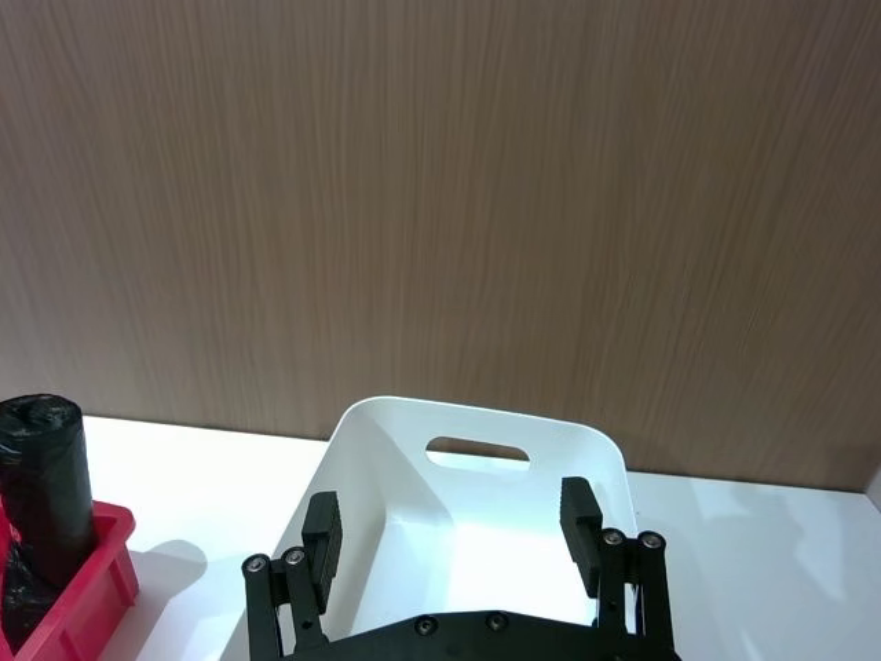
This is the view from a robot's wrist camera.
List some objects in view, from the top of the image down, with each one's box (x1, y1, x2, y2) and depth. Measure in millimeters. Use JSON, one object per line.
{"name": "black plastic bag roll", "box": [0, 395, 96, 650], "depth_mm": 297}
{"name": "white plastic bin", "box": [277, 397, 636, 640], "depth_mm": 438}
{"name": "red plastic basket", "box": [0, 503, 139, 661], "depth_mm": 320}

